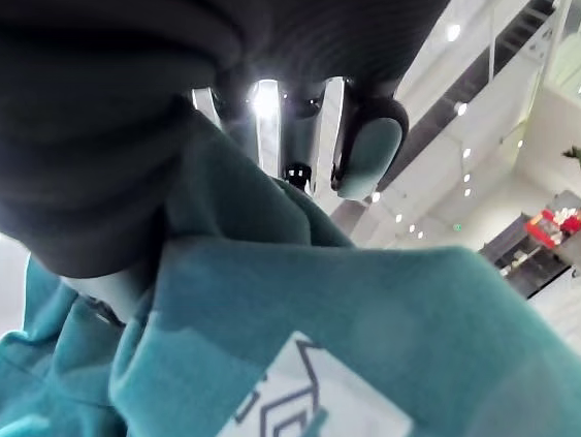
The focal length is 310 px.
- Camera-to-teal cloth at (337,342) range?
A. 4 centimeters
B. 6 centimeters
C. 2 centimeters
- B
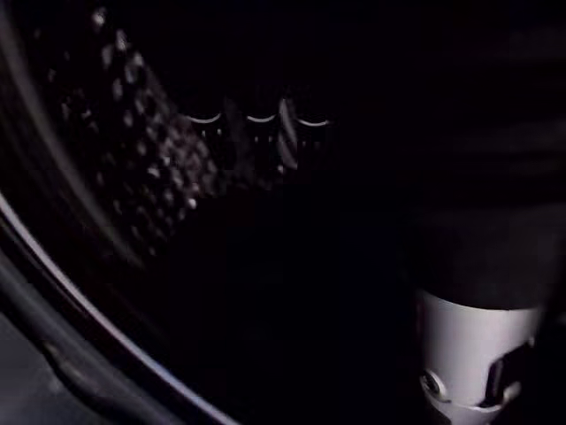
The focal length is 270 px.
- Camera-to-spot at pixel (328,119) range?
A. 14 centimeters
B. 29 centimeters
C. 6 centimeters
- C
